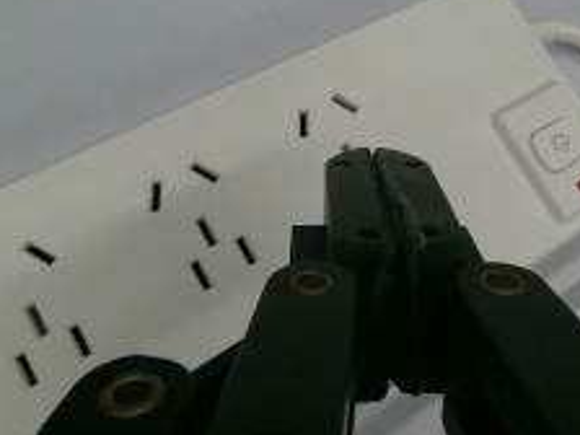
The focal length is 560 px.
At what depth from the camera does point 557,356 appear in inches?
2.36

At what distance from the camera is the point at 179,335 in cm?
14.0

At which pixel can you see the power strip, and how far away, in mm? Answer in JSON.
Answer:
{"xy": [407, 63], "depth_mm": 165}

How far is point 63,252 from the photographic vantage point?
14.2cm

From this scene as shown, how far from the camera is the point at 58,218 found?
0.143 m

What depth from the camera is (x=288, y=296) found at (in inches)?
2.83

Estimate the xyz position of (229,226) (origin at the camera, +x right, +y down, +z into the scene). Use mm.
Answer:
(-15, 2, 147)

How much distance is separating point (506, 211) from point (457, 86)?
0.040 metres

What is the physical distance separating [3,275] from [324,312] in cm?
10.0

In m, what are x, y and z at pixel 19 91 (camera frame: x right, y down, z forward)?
(-0.082, -0.038, 0.175)

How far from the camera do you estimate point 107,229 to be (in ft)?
0.472

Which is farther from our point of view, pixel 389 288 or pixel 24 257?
pixel 24 257

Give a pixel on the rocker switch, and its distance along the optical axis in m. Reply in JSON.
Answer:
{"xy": [560, 148], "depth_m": 0.160}

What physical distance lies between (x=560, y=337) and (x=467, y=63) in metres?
0.123

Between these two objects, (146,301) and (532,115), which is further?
(532,115)

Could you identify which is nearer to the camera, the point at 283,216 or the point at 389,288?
the point at 389,288

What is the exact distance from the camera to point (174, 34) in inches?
7.29

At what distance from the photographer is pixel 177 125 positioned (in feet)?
0.500
